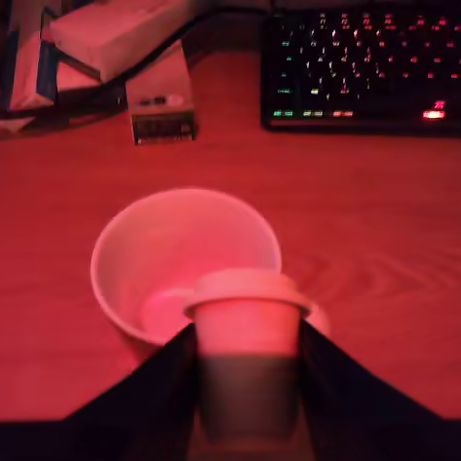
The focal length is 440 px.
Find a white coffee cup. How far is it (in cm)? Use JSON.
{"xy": [176, 255], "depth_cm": 24.1}
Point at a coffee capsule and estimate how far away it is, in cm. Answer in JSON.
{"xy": [248, 326], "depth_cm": 10.6}
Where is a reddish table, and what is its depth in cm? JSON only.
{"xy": [419, 253], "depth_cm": 29.7}
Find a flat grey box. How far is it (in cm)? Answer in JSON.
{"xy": [163, 103], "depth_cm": 34.2}
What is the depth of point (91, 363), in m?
0.247
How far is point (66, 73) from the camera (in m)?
0.353
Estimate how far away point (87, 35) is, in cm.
33.3
